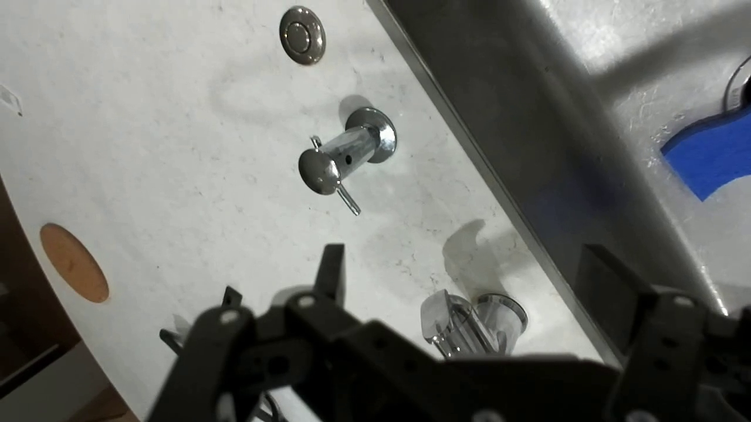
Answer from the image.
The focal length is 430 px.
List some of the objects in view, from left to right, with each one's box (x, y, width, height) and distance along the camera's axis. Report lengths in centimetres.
1. round cork coaster: [40, 223, 69, 80], 84.8 cm
2. round metal button: [279, 6, 47, 58], 35.8 cm
3. chrome faucet: [298, 107, 99, 109], 35.3 cm
4. stainless steel sink: [370, 0, 381, 319], 47.1 cm
5. chrome faucet: [421, 290, 106, 68], 29.1 cm
6. blue sponge: [662, 107, 89, 94], 44.5 cm

